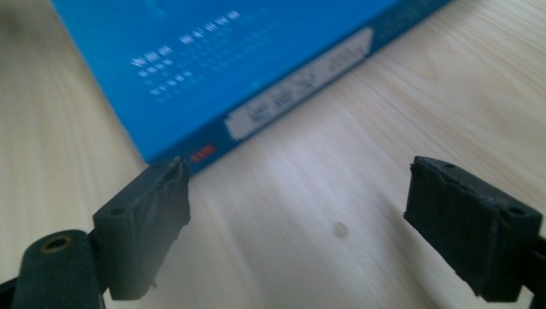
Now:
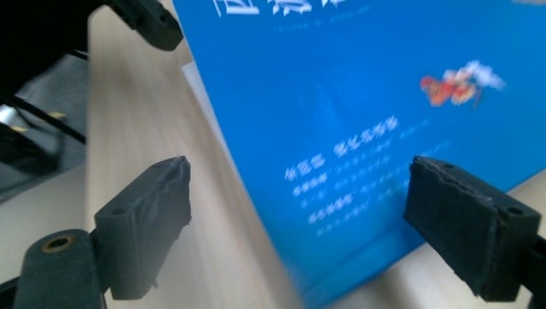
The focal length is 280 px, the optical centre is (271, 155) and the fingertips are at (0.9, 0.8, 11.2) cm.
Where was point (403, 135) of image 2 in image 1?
[245, 23]
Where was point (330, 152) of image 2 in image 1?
[176, 43]
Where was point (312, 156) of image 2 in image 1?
[157, 47]
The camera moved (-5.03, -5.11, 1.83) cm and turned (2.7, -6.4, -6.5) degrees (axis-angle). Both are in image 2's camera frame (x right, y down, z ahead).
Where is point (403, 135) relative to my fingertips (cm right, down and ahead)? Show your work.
Same point in image 1: (245, 23)
Lens distortion: small
With the camera's turn undone = (245, 23) rotated by (-2.7, 6.4, 6.5) degrees = (291, 39)
Parallax in x = 291 - 403 = -112 px
Pixels from centre = 291 - 271 = 20 px
Depth = (focal length * move right - pixels from centre * move ahead) / parallax = (280 * (-5.03) - 20 * 1.83) / (-112) = (-1408.4 - 36.6) / (-112) = -1445 / (-112) = 12.9 cm
Right of the camera = (x - centre x) * depth / focal length = (403 - 271) * 12.9 / 280 = 6.1 cm
Down from the camera = (y - centre y) * depth / focal length = (135 - 155) * 12.9 / 280 = -0.9 cm
From the fingertips = (right, down, depth) - fingertips = (6.1, -0.9, 12.9) - (0.9, 0.8, 11.2) = (5.2, -1.7, 1.7) cm
Between the fingers? no
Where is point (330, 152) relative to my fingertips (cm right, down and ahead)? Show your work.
Same point in image 1: (176, 43)
Lens distortion: small
With the camera's turn undone = (176, 43) rotated by (-2.7, 6.4, 6.5) degrees = (223, 53)
Parallax in x = 223 - 330 = -107 px
Pixels from centre = 223 - 271 = -48 px
Depth = (focal length * move right - pixels from centre * move ahead) / parallax = (280 * (-5.03) - (-48) * 1.83) / (-107) = (-1408.4 - (-87.84)) / (-107) = -1320.56 / (-107) = 12.3 cm
Right of the camera = (x - centre x) * depth / focal length = (330 - 271) * 12.3 / 280 = 2.6 cm
Down from the camera = (y - centre y) * depth / focal length = (152 - 155) * 12.3 / 280 = -0.1 cm
From the fingertips = (right, down, depth) - fingertips = (2.6, -0.1, 12.3) - (0.9, 0.8, 11.2) = (1.7, -0.9, 1.1) cm
Between the fingers? maybe
